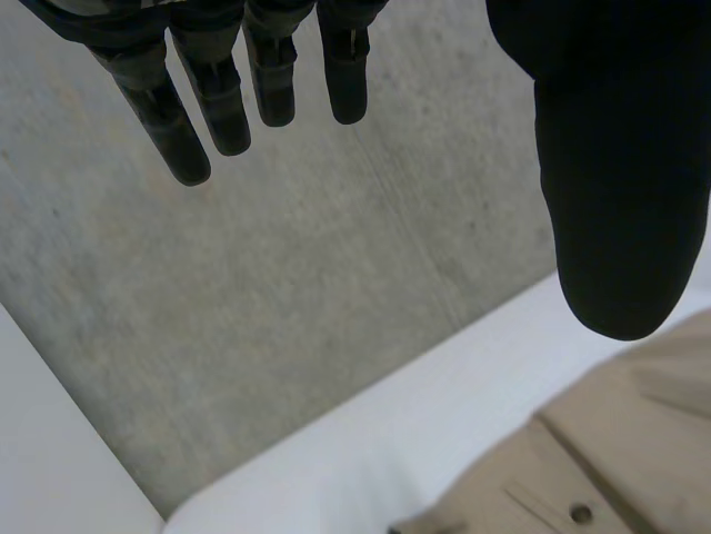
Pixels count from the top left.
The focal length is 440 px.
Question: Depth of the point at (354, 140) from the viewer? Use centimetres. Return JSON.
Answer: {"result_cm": 67.7}

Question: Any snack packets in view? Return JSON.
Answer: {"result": false}

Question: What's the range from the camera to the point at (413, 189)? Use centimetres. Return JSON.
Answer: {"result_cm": 70.7}

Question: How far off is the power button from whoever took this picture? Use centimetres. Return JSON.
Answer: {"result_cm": null}

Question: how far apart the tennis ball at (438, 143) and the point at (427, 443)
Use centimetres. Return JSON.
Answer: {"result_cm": null}

